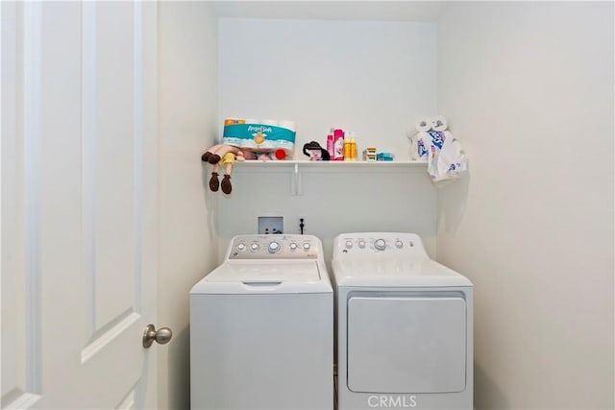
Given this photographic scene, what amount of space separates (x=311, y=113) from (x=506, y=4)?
1.18 metres

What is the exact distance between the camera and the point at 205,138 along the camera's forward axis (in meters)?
1.79

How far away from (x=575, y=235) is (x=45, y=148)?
1.49 metres

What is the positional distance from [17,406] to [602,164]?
152cm

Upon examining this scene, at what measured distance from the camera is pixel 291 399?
125 centimetres

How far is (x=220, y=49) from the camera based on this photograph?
6.70 ft

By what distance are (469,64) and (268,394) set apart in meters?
1.99

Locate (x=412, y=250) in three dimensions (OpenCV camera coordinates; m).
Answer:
(0.67, 0.29, 1.86)

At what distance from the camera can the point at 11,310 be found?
17.0 inches

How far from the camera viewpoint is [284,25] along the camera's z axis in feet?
6.79

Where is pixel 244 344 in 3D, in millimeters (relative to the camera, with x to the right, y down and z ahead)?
(-269, 595, 1247)

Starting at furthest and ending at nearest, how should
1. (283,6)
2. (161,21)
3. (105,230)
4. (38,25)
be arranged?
(283,6) → (161,21) → (105,230) → (38,25)

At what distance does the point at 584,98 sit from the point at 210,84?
1853mm

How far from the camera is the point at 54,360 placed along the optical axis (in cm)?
50

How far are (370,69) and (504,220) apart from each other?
4.43 ft

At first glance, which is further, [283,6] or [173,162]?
[283,6]

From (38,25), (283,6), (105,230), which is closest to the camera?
(38,25)

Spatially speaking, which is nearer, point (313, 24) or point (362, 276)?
point (362, 276)

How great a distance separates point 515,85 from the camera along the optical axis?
51.0 inches

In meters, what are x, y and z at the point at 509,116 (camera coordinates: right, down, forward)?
(0.93, -0.40, 1.34)

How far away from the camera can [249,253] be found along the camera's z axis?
1.78m

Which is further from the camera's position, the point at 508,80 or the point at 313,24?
the point at 313,24

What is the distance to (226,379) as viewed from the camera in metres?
1.25
